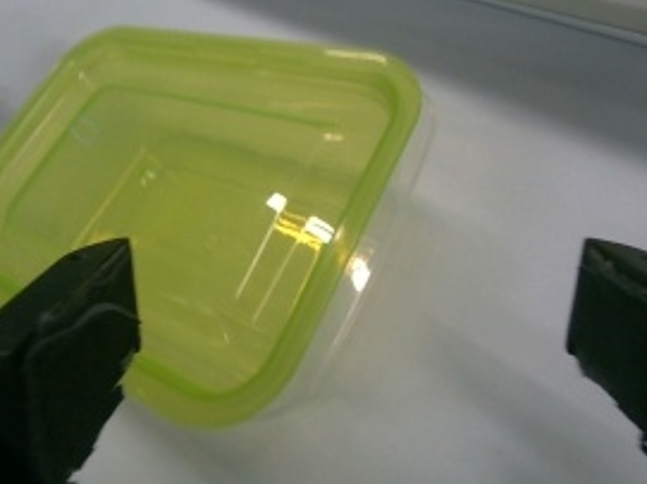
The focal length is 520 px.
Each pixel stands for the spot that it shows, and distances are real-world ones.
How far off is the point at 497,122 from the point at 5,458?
0.169 meters

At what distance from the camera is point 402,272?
16.7cm

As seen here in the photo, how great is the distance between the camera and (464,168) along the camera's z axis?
17.8 cm

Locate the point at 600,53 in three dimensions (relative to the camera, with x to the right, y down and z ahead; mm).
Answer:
(96, -65, 180)

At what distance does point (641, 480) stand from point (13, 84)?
13.70 inches

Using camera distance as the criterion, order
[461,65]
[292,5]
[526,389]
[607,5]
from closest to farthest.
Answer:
[526,389]
[607,5]
[461,65]
[292,5]

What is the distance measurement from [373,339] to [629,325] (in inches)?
3.49

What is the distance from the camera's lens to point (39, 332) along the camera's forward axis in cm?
6.4

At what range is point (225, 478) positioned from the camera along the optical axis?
6.15 inches

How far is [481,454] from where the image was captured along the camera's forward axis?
0.450ft

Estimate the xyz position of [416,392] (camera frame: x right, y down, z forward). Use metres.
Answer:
(0.027, 0.043, 0.150)

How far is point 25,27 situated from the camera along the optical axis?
32.9cm

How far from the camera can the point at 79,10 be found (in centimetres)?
31.6

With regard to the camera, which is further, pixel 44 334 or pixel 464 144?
pixel 464 144

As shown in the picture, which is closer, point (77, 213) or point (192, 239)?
point (192, 239)

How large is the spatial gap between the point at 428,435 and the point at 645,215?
8.8 cm

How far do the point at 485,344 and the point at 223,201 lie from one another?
0.111 m

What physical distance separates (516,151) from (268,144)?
9.4 cm

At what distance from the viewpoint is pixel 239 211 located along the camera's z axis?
0.654ft

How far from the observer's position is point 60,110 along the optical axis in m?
0.191

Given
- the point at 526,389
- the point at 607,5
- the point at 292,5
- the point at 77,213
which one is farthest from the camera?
the point at 292,5

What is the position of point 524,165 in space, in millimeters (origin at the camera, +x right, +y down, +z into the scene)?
(65, -25, 171)

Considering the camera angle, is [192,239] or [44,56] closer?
[192,239]
